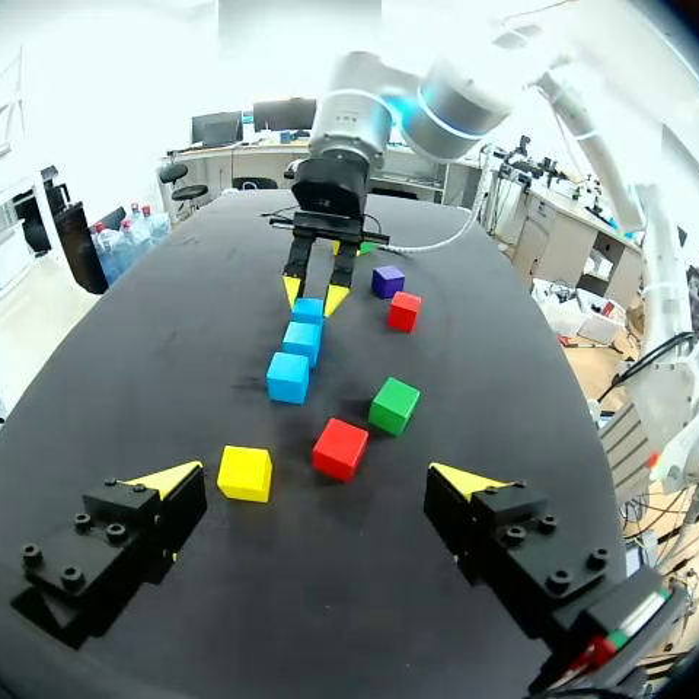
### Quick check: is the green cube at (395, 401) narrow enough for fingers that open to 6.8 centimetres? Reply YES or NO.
YES

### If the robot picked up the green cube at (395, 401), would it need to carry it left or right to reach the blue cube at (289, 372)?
left

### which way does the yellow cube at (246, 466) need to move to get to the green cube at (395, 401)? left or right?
right

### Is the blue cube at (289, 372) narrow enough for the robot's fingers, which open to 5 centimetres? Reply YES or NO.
YES

